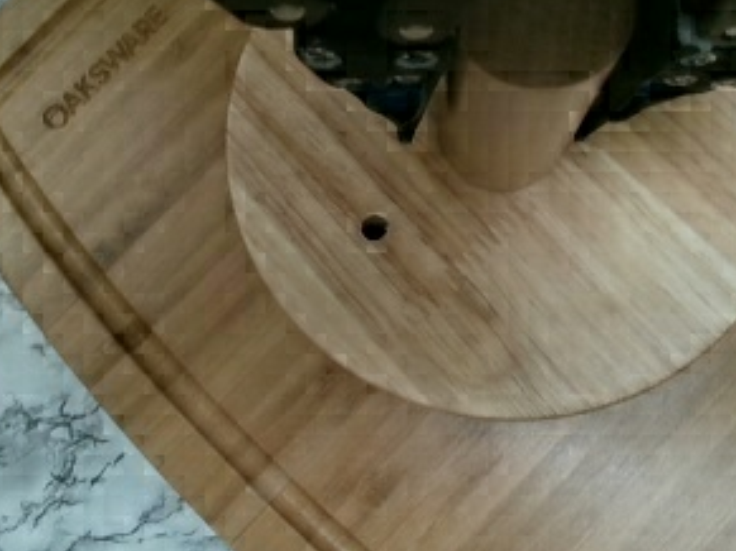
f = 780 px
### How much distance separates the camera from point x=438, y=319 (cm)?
About 18 cm from the camera.

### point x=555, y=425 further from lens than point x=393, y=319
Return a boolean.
true

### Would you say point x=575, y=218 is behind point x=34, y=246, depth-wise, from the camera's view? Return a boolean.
false

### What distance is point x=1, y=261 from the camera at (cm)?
About 23 cm.

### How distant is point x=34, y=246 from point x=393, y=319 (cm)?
Looks like 12 cm.

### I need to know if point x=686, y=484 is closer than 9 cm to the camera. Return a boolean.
false

